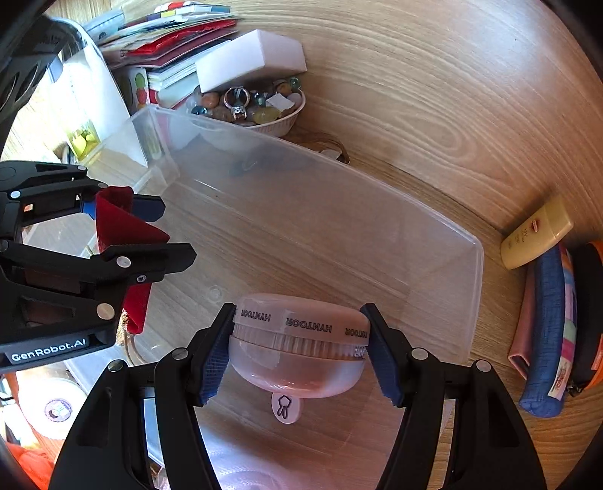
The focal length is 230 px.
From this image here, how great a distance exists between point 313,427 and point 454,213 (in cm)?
23.6

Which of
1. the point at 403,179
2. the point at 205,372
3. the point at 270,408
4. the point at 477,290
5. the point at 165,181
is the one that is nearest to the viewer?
the point at 205,372

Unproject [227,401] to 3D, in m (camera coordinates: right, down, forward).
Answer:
(-0.045, 0.096, 0.121)

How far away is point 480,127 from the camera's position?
0.456 ft

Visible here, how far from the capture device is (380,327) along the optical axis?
0.286 ft

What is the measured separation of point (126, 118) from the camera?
146 millimetres

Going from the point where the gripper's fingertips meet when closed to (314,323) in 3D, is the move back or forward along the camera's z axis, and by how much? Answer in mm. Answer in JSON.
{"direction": "back", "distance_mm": 54}

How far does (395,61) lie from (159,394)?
0.25 m

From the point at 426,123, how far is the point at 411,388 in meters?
0.21

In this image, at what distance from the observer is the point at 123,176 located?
197 mm

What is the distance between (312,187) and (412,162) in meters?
0.14

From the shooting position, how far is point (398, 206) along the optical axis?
0.369 feet

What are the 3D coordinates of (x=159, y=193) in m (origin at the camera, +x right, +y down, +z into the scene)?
(-0.129, -0.053, 0.186)

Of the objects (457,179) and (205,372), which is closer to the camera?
(205,372)

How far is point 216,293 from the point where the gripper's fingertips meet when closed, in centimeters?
6.3

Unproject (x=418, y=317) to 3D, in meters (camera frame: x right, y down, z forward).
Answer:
(0.092, 0.051, 0.156)

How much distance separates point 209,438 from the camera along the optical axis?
4.23 inches

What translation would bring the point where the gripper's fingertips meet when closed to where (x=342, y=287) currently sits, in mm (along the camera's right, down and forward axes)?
(31, -10, 33)

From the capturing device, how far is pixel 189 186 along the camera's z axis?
19.1 centimetres

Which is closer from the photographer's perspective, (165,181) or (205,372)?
(205,372)

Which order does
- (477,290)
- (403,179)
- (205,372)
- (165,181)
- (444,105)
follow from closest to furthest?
(205,372), (477,290), (444,105), (165,181), (403,179)

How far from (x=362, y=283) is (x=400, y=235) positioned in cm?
5.0

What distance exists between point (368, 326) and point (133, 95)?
0.26 meters

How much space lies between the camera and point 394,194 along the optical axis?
0.356 feet

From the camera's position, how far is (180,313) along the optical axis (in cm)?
14.4

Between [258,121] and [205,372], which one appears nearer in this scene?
[205,372]

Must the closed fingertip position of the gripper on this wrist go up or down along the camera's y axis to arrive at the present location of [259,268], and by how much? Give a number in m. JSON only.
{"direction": "up", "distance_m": 0.024}
